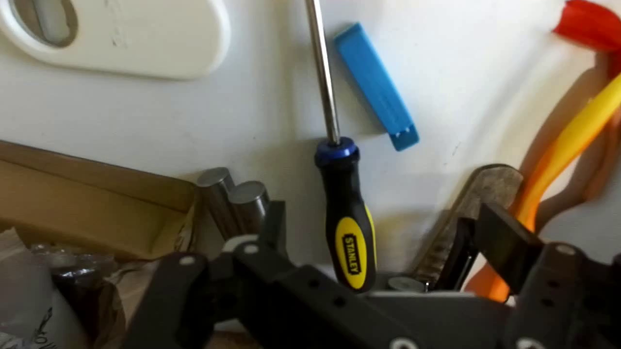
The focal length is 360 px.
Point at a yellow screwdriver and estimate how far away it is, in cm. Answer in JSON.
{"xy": [351, 232], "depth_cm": 18.4}
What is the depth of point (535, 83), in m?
0.162
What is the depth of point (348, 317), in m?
0.078
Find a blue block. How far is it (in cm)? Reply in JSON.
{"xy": [376, 87], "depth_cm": 15.9}
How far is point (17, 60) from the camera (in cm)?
17.2
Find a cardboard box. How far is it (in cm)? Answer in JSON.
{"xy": [97, 198], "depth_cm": 19.6}
